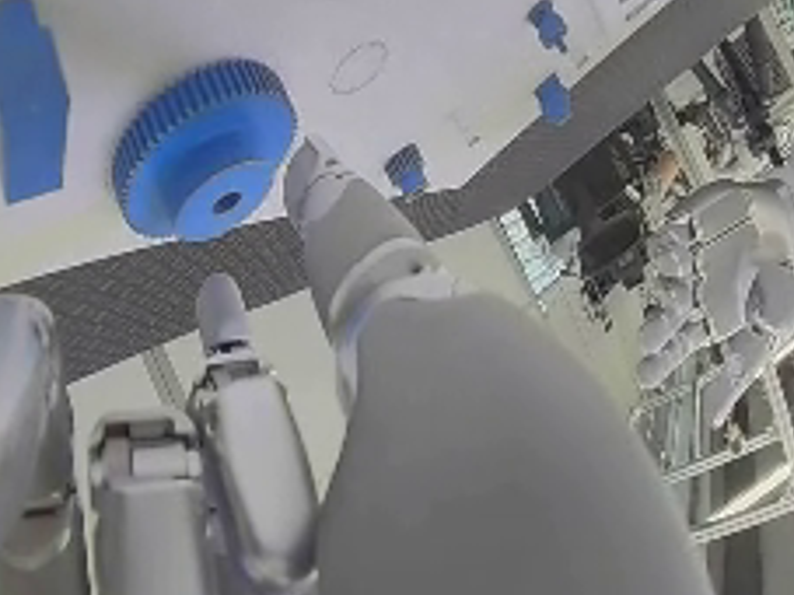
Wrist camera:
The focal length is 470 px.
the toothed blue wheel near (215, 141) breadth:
5.4 centimetres
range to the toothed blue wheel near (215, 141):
12.5 centimetres
